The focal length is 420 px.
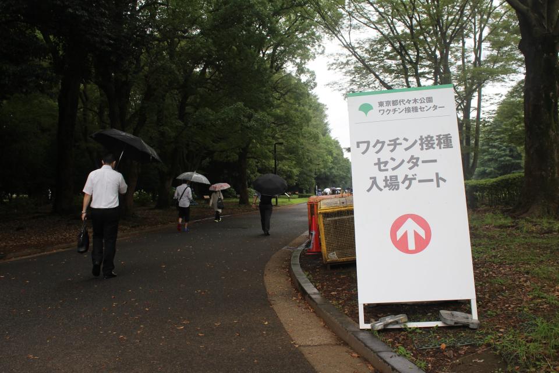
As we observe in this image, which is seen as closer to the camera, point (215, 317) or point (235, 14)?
point (215, 317)

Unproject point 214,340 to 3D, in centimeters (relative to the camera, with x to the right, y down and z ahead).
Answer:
(-64, 152, 414)

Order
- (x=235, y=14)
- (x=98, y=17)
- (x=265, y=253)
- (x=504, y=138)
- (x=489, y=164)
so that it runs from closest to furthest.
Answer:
1. (x=265, y=253)
2. (x=98, y=17)
3. (x=235, y=14)
4. (x=504, y=138)
5. (x=489, y=164)

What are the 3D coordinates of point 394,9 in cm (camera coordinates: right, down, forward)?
(392, -604, 1435)

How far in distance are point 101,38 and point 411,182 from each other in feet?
38.7

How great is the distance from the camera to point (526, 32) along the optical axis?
35.1 ft

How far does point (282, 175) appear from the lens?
159 ft

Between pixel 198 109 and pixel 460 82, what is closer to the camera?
pixel 460 82

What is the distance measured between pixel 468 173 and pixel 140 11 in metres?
18.8

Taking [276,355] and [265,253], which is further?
[265,253]

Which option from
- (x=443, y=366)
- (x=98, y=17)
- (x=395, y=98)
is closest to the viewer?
(x=443, y=366)

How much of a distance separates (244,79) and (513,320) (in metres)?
16.2

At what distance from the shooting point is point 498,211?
41.8 feet

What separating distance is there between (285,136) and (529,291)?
27751 mm

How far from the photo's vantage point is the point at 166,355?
377 centimetres

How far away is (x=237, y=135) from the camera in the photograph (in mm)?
21828

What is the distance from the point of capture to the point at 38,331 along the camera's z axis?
4410 millimetres

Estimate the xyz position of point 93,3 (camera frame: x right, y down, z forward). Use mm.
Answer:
(-5481, -5395, 12406)

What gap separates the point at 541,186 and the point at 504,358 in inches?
340

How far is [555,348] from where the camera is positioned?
3314 millimetres

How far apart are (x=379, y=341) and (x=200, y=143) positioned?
2126 cm

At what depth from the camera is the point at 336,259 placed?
6.94 metres

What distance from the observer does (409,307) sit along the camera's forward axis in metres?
4.64
